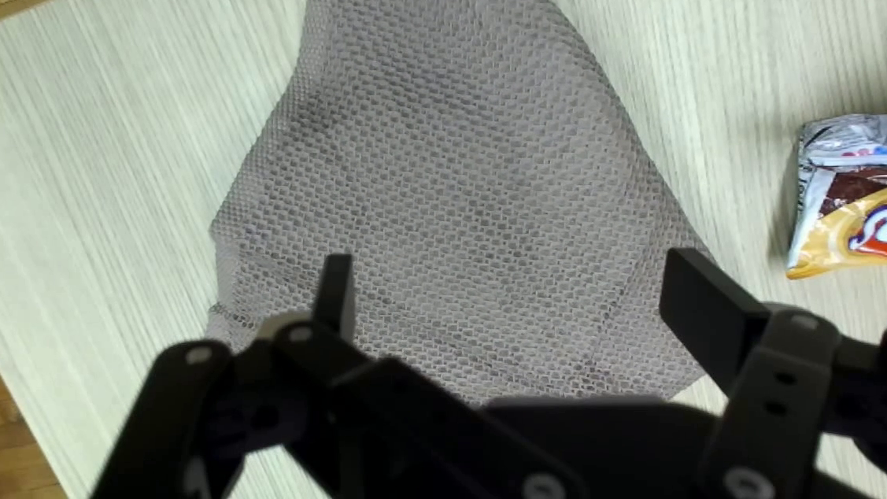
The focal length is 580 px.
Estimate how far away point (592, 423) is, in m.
0.09
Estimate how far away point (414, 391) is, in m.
0.09
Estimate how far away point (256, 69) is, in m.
0.32
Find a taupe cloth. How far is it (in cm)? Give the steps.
Location: (449, 163)
Endpoints: (242, 167), (654, 167)
Span in pixels = 654 - 242 = 412 px
True span ≈ 23.0 cm
Depth = focal length × true span / span in pixels = 580 × 23.0 / 412 = 32.4 cm
